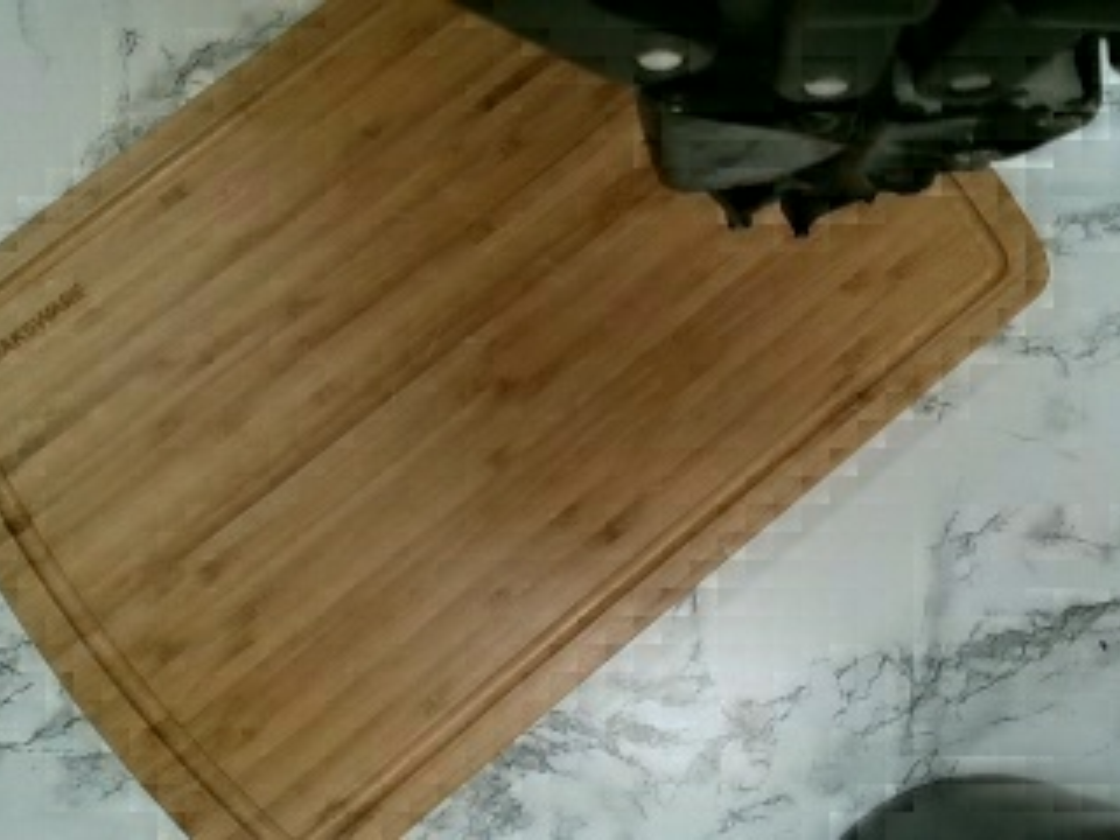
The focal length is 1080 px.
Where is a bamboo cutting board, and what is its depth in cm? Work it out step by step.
Position in the image: (435, 421)
Opposite edges: (230, 74), (671, 604)
Span in the image = √((671 - 230)² + (604 - 74)²) = 689 px
Physical span ≈ 29.6 cm
Depth = focal length · physical span / span in the image = 1080 · 29.6 / 689 = 46.4 cm
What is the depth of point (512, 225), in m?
0.452
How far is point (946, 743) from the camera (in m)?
0.424
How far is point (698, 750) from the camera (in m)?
0.424
